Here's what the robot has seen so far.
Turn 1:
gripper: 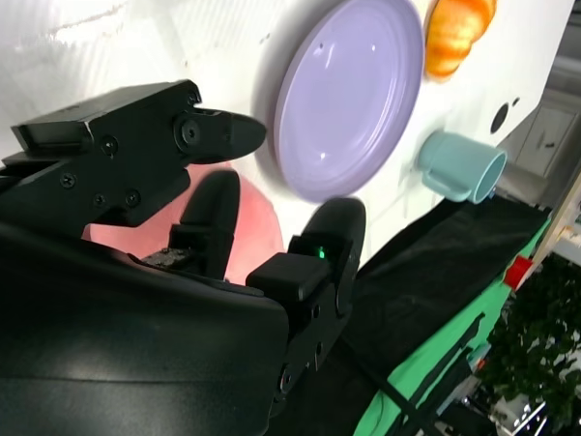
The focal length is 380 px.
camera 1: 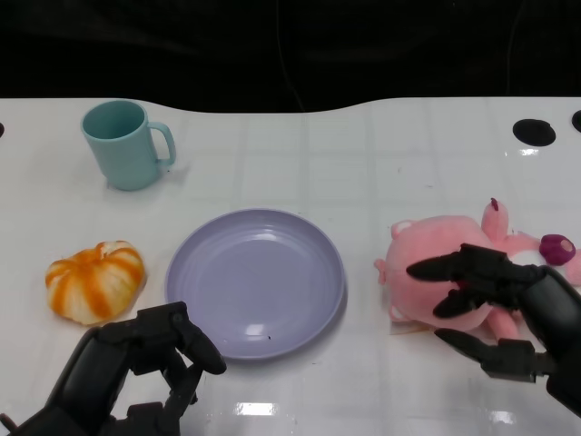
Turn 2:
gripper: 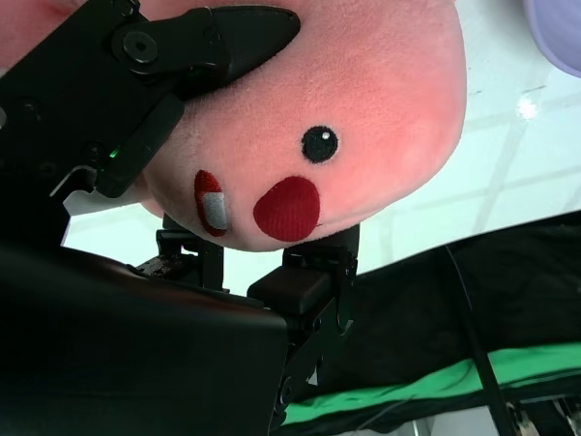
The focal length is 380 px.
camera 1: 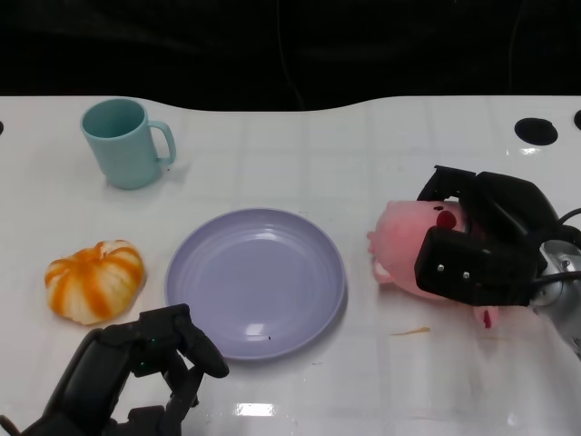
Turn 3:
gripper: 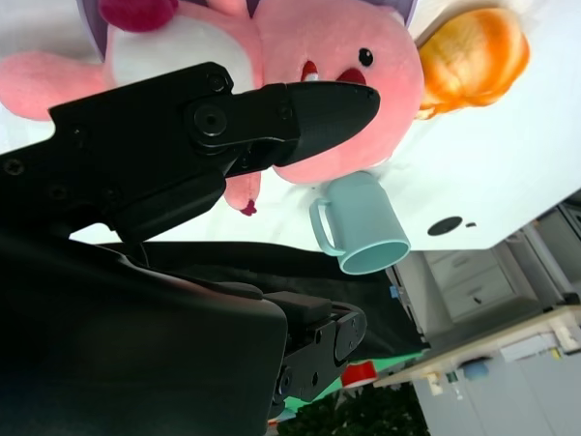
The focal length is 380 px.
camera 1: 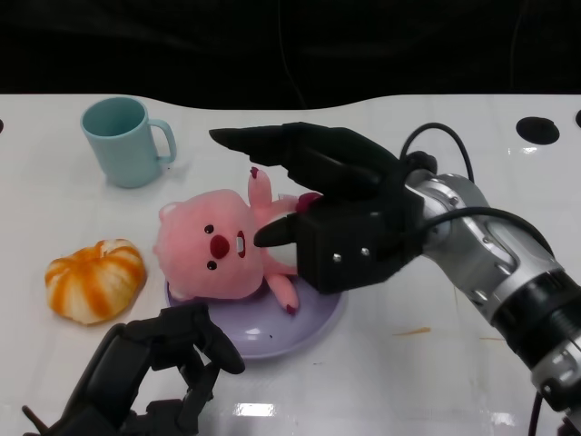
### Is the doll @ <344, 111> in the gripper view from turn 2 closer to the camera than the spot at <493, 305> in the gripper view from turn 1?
yes

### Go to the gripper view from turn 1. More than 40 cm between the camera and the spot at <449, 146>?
yes

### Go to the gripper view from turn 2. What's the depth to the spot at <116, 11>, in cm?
around 6.9 cm

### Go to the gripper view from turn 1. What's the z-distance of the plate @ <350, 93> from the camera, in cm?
around 36.6 cm

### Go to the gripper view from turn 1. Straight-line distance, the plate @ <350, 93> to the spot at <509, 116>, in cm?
around 50.0 cm

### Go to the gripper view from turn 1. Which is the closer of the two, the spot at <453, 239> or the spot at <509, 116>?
the spot at <509, 116>

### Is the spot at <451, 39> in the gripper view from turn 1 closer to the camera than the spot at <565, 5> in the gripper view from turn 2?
no

